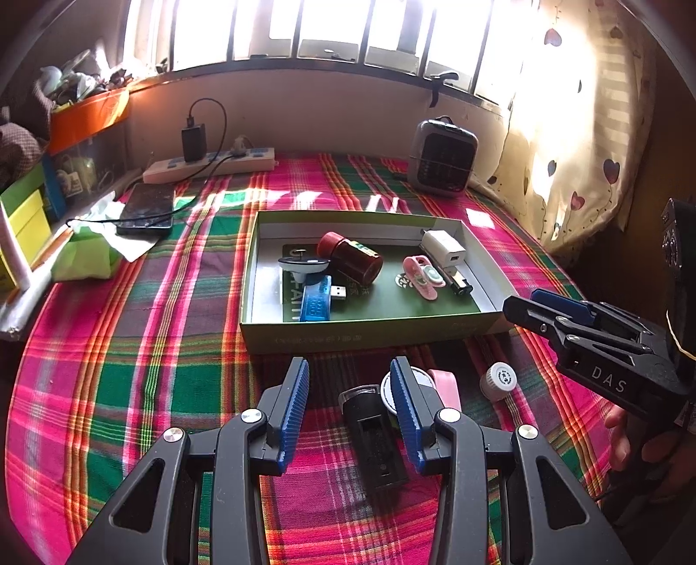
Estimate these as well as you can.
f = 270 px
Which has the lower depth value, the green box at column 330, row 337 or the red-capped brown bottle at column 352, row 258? The green box.
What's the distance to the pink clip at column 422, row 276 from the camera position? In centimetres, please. 24.4 centimetres.
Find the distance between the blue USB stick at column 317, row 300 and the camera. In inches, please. 8.2 inches.
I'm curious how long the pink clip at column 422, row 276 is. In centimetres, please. 4.8 centimetres.
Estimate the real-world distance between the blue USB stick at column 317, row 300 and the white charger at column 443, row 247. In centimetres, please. 14.2 centimetres.
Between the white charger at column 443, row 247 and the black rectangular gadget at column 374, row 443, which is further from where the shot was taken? The white charger.
